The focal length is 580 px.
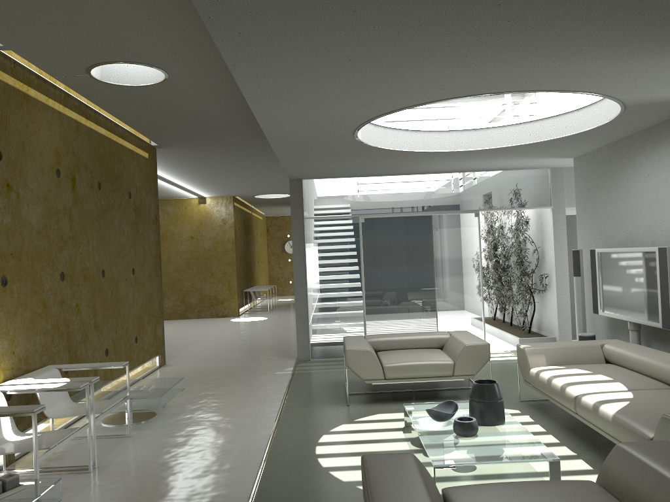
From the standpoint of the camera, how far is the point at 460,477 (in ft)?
12.8

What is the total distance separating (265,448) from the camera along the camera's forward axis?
15.4ft

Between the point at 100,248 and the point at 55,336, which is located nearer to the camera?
the point at 55,336

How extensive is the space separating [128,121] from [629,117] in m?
5.57

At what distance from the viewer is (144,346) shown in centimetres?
789

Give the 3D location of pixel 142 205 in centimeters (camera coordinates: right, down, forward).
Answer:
(-269, -64, 811)

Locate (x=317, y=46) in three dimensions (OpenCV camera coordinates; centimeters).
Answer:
(-10, -114, 325)

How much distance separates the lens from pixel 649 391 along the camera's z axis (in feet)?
14.0

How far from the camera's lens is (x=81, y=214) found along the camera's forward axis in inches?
240

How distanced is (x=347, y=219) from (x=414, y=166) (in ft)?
4.42

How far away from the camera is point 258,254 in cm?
2084

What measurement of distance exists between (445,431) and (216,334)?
339 inches

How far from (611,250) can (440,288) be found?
270cm

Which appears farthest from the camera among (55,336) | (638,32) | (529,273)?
(529,273)

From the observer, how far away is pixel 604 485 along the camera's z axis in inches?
106

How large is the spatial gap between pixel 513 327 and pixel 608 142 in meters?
4.42

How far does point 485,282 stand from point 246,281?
28.9ft

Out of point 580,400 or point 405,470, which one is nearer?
point 405,470

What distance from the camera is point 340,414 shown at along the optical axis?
5.59 meters

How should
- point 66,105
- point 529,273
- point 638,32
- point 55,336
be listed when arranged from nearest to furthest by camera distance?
1. point 638,32
2. point 55,336
3. point 66,105
4. point 529,273

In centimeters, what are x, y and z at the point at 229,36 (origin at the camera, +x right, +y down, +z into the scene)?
(-55, -113, 305)

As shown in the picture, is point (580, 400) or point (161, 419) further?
point (161, 419)

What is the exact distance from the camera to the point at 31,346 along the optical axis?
16.3 ft
